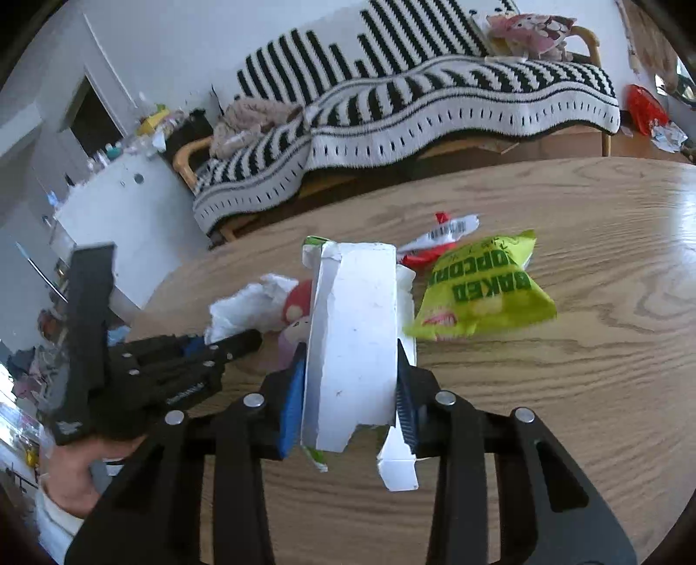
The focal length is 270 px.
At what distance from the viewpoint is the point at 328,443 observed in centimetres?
8.8

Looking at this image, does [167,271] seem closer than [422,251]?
No

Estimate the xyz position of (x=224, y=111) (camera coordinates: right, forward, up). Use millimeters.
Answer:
(-661, 1080, 922)

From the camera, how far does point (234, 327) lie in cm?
19.7

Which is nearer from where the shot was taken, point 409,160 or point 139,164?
point 409,160

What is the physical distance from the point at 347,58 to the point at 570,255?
1.225m

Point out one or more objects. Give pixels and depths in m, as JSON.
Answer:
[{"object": "carton", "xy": [352, 347], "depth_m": 0.103}, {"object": "red wrapper", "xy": [440, 243], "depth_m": 0.194}, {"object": "green popcorn bag", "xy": [483, 291], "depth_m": 0.113}]

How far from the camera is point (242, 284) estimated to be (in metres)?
0.300

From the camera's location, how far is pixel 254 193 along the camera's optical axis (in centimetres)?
82.2

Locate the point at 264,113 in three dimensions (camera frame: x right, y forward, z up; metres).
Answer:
(-0.374, 0.964, 0.761)

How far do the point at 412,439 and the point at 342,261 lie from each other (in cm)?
8.1

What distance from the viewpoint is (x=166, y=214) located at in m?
1.216

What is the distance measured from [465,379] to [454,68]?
95.1cm

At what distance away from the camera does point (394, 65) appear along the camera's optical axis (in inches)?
33.09

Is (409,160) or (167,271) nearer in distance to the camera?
(409,160)

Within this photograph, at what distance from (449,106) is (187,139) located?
1.346m

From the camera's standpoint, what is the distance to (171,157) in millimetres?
1126

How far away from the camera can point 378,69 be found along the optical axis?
865 millimetres
